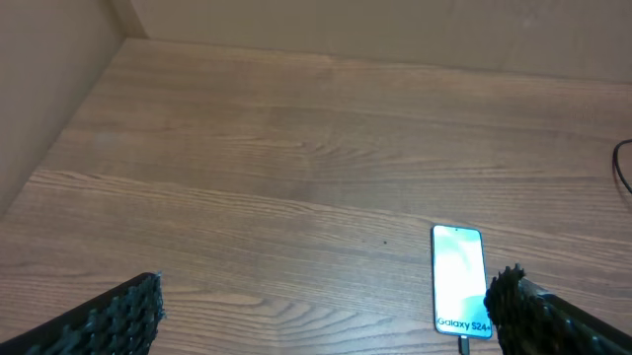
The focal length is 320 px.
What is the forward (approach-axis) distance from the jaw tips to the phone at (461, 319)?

Approx. 23.9 centimeters

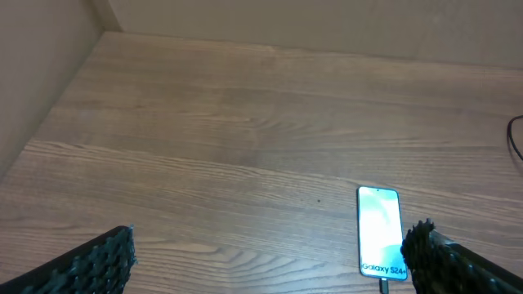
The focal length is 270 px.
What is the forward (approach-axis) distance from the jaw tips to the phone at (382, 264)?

Approx. 24.0 centimeters

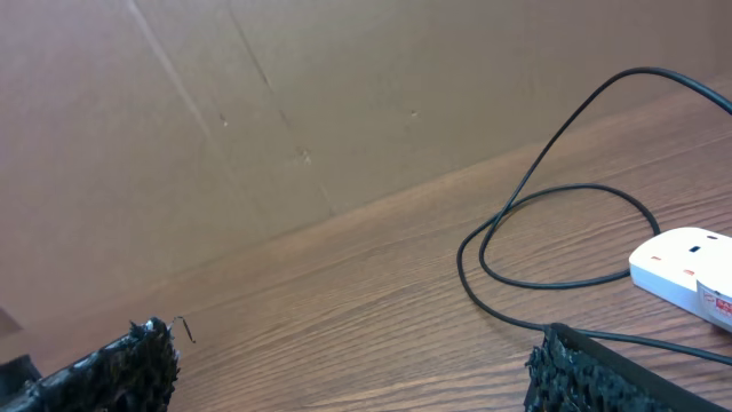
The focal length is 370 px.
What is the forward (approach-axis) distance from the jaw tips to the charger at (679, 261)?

Approx. 15.5 centimeters

